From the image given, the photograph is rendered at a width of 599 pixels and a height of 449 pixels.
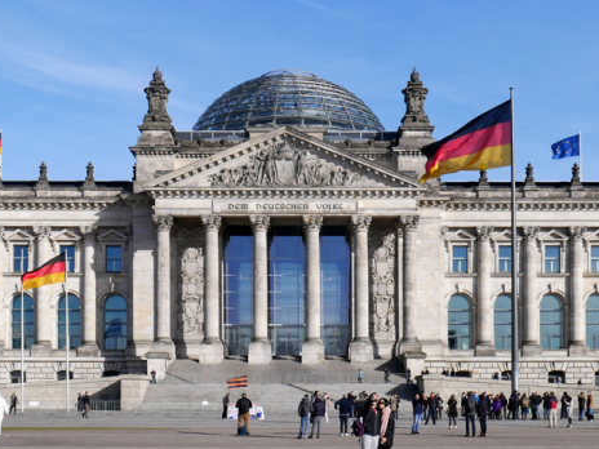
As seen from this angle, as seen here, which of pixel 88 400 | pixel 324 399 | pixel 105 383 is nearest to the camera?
pixel 324 399

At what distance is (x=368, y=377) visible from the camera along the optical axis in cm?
7251

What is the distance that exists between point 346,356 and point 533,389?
15.1 meters

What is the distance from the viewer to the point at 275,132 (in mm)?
78185

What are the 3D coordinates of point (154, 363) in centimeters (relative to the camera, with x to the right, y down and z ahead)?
(-987, 944, 7354)

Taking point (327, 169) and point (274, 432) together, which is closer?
point (274, 432)

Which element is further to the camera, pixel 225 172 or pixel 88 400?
pixel 225 172

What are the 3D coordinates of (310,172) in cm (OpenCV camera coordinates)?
(79, -375, 7807)

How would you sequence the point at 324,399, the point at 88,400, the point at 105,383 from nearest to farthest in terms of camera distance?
the point at 324,399 < the point at 88,400 < the point at 105,383

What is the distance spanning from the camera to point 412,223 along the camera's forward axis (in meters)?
78.4

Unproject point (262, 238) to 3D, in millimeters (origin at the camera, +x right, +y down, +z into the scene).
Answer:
(-2641, 985, 77681)

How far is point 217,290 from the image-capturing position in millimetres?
78923

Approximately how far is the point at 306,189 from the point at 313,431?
36562 millimetres

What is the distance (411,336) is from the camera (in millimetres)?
78706

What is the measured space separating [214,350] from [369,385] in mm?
12505

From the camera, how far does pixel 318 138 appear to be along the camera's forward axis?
78255mm

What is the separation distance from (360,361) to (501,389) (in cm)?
1399

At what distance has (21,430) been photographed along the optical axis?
44940 mm

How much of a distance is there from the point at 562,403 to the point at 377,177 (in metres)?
26.8

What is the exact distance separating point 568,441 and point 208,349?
42919mm

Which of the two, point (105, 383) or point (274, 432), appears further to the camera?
point (105, 383)

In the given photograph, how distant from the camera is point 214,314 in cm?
7886

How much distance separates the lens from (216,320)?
79.0 meters
